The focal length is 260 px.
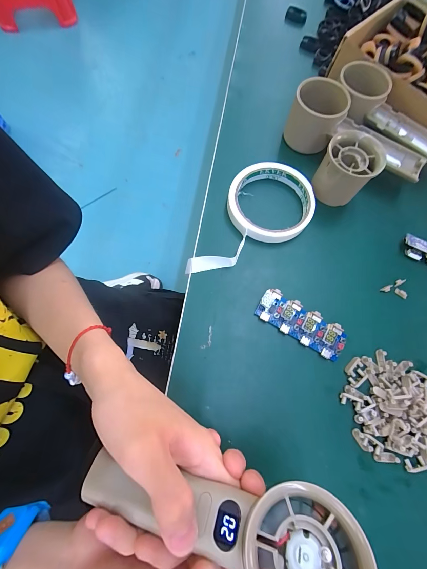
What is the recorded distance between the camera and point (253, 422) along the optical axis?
8.83 inches

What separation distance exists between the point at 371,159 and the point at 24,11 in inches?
65.86

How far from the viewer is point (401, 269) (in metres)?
0.27

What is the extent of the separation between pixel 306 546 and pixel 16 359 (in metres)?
0.27

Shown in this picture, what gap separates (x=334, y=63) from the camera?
33.4 centimetres

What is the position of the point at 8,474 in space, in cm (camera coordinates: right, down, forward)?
(-22.2, 20.6, 28.1)

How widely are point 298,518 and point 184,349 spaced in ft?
0.46

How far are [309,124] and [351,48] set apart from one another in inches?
5.27

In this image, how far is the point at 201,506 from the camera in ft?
0.49

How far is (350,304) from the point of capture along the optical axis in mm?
263

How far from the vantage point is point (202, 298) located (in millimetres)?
254

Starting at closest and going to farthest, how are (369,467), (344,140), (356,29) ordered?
(369,467)
(344,140)
(356,29)

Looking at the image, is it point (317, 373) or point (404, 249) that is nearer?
point (317, 373)

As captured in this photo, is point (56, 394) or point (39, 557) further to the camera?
point (56, 394)

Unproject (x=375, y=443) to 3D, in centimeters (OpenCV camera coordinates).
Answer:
(13.7, 13.4, 21.9)

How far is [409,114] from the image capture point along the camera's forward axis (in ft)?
0.99

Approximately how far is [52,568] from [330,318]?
0.29 meters

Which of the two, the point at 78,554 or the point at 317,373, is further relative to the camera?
the point at 317,373

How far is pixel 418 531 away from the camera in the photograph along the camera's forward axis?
205 mm

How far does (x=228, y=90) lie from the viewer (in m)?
0.34

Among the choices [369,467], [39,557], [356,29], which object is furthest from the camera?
[356,29]

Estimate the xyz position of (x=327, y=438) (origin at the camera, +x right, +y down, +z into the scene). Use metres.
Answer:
(0.098, 0.132, 0.222)

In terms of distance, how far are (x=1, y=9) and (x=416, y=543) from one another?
2012mm
